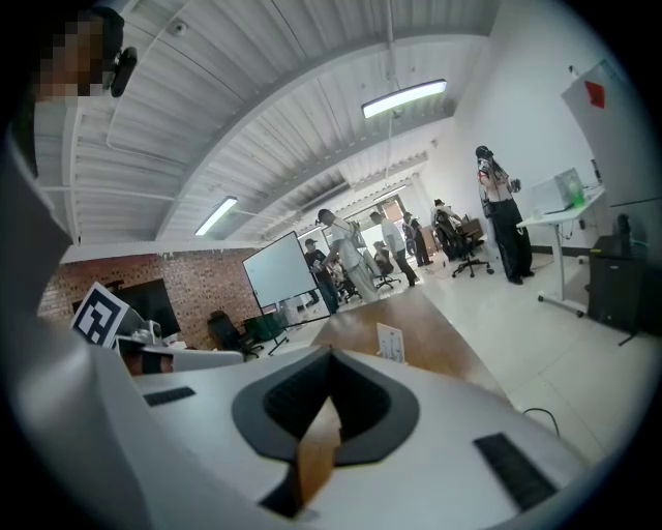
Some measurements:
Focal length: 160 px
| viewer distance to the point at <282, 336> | 3.3 m |
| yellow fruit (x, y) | not in view |
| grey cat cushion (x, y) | no grey cat cushion visible |
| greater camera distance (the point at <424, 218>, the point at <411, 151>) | the point at <424, 218> |
